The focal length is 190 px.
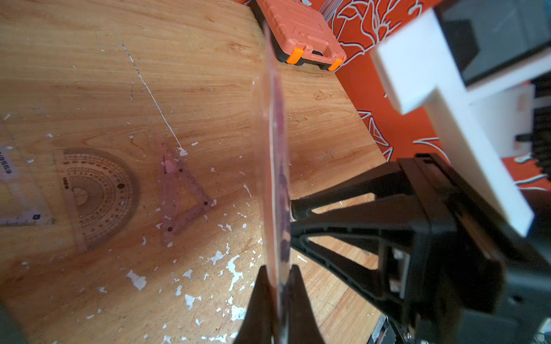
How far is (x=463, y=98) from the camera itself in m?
0.078

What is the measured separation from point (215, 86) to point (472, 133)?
34.3 centimetres

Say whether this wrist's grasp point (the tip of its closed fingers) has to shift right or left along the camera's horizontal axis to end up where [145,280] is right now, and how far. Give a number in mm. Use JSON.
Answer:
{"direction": "left", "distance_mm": 129}

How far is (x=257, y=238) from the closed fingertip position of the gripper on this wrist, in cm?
17.7

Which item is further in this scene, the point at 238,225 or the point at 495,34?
the point at 238,225

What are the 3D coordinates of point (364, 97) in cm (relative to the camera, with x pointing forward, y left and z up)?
(68.0, -30.1, 22.9)

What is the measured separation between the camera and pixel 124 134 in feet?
0.749

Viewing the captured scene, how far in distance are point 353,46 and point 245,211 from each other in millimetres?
678

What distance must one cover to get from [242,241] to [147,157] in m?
0.152

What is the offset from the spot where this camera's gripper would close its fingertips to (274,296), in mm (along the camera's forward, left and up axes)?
(-21, 2, 4)

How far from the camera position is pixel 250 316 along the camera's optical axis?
0.065m

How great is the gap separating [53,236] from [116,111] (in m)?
0.137

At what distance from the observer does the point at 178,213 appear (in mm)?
225

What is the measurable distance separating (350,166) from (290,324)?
0.442m

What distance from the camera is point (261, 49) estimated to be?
1.533 ft

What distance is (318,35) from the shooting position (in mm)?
553

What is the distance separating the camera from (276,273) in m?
0.079

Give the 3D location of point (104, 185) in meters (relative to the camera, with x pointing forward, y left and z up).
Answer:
(0.199, 0.180, -0.018)

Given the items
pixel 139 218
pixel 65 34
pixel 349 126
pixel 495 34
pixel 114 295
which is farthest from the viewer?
pixel 349 126

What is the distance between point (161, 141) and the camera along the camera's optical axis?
0.816ft

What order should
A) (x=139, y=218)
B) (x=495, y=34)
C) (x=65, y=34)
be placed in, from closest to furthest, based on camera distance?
(x=495, y=34), (x=139, y=218), (x=65, y=34)

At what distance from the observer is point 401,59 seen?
0.084m

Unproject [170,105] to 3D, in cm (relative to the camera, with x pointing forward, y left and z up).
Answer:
(27.6, 15.5, 8.2)

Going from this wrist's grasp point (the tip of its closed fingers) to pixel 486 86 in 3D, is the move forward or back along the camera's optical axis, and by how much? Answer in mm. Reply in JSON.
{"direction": "back", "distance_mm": 20}

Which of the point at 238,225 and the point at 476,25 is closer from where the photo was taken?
the point at 476,25

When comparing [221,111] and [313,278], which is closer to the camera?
[313,278]

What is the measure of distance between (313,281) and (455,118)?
10.75 inches
